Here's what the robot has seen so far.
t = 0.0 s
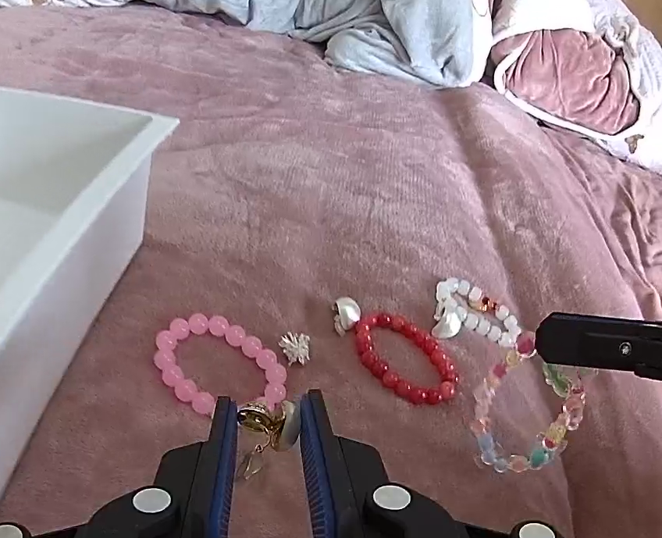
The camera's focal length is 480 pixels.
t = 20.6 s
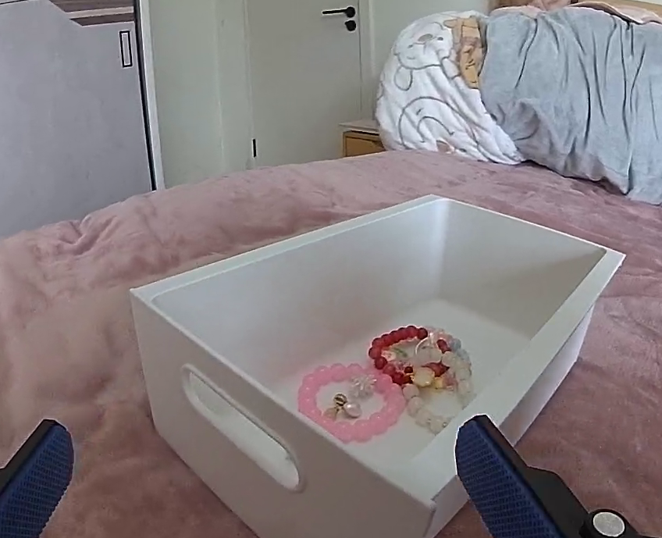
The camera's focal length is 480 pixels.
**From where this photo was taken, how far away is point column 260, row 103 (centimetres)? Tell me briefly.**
It's about 256.7 cm away.

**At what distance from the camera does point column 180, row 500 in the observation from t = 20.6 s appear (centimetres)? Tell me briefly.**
Roughly 22.3 cm from the viewpoint.

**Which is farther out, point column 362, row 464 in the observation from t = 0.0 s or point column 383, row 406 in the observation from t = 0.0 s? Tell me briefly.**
The more distant is point column 383, row 406 in the observation from t = 0.0 s.

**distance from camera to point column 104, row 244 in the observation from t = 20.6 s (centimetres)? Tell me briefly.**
It's about 48.3 cm away.

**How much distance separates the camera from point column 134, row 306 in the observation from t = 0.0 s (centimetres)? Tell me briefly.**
Approximately 28.0 cm.

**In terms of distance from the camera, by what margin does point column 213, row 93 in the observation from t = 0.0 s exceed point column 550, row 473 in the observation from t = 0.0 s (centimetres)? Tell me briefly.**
That's about 32.3 cm.

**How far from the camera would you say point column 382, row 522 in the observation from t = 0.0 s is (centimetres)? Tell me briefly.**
Around 7.4 cm.

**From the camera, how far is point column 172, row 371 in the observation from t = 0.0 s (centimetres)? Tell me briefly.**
I'd say 25.0 cm.

